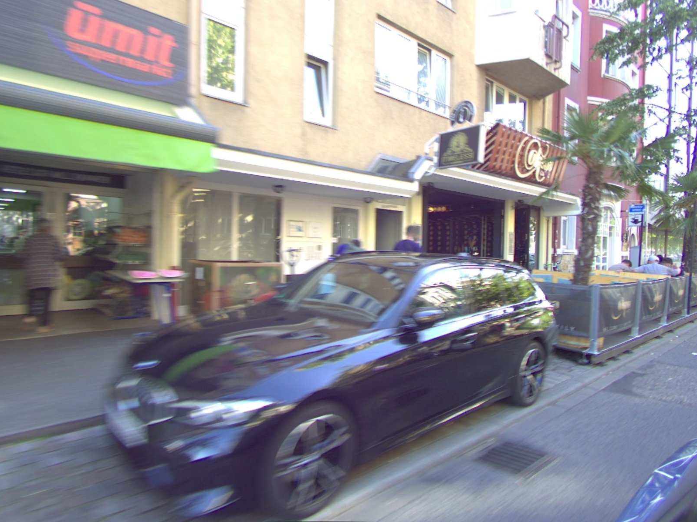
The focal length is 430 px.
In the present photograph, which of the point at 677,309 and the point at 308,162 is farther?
the point at 677,309

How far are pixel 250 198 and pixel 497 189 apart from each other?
715 cm

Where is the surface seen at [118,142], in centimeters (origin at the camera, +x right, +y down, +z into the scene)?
(-223, -111, 405)

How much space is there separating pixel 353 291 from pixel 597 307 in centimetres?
355

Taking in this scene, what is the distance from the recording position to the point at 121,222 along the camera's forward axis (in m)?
6.74

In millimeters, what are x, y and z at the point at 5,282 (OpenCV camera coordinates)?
(-5516, 339, 6612)

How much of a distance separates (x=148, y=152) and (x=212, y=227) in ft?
15.7

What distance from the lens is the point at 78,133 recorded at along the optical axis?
3782 mm

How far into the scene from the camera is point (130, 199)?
799cm

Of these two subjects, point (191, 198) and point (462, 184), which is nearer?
point (191, 198)

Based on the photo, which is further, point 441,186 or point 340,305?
point 441,186

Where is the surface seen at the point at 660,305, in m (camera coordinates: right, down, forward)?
(5.64, 0.77, 8.23)

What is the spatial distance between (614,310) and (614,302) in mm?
124

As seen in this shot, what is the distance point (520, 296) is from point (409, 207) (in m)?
6.76

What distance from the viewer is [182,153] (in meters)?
4.44

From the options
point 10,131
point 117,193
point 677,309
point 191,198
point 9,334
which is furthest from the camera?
point 677,309

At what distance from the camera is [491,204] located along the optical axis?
14789 mm

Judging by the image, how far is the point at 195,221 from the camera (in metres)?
8.81

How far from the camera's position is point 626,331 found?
24.5ft

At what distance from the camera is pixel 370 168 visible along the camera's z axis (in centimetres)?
969

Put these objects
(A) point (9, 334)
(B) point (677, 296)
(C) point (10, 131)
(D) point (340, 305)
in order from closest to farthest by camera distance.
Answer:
(C) point (10, 131) < (D) point (340, 305) < (A) point (9, 334) < (B) point (677, 296)

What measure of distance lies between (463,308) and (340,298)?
4.54 ft

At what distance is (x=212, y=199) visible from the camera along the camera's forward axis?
8.89m
